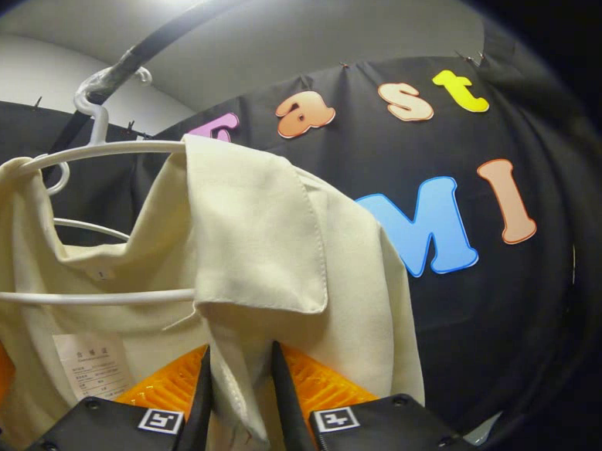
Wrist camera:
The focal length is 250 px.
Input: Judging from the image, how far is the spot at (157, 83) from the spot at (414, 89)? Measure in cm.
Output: Close to 230.6 cm.
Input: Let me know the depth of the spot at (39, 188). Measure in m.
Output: Roughly 0.082 m from the viewpoint.
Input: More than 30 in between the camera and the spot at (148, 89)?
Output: yes
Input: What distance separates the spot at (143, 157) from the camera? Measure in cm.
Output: Close to 101.3 cm.
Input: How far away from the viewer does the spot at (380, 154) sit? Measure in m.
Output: 0.726 m.
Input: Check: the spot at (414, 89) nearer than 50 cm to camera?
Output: no
